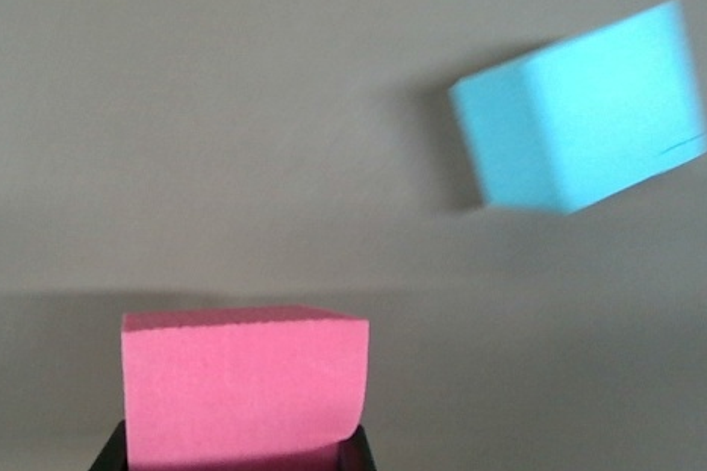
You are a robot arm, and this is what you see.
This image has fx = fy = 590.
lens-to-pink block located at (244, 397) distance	137 mm
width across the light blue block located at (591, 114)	58 mm
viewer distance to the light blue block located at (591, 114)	208 mm
